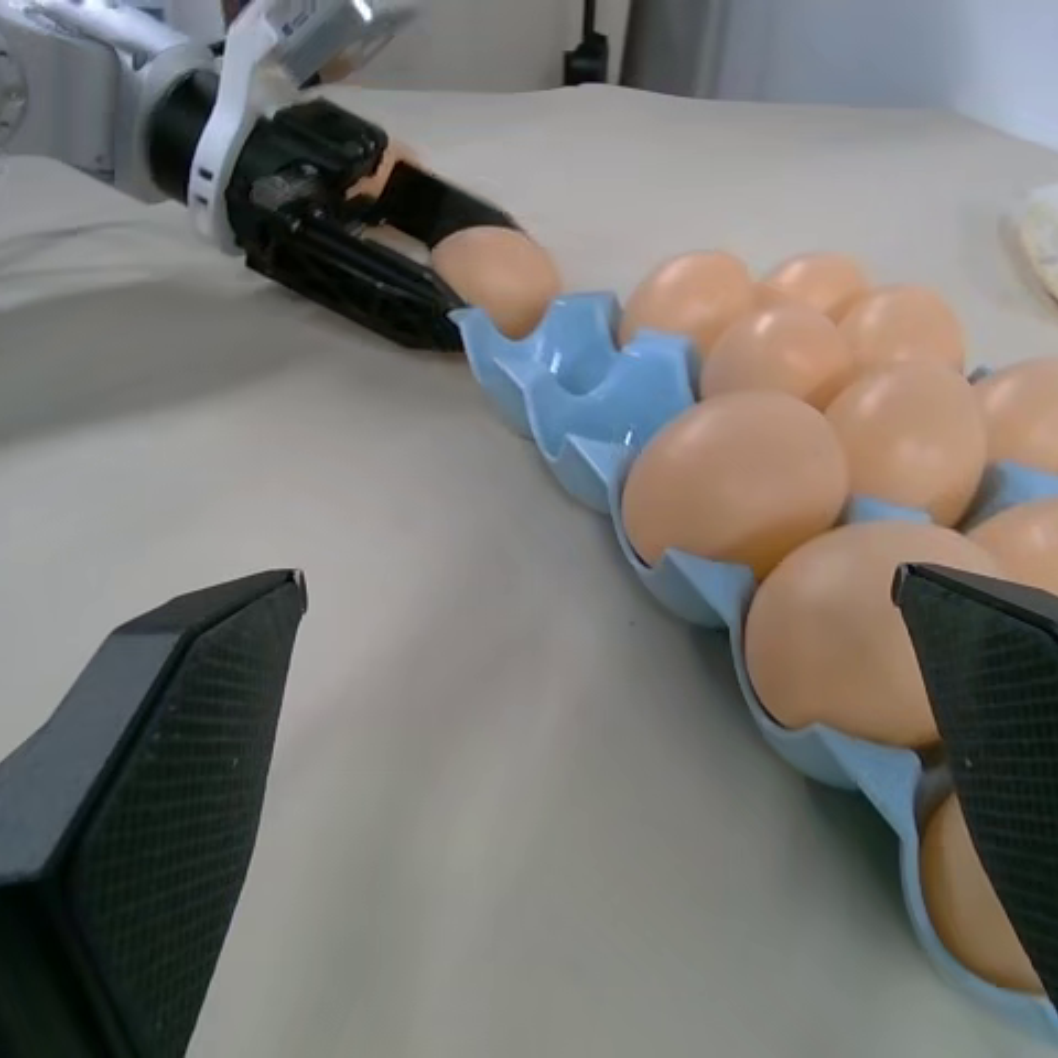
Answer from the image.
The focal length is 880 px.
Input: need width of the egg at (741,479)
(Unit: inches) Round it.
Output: 2 inches
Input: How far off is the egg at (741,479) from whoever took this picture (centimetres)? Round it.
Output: 18 centimetres
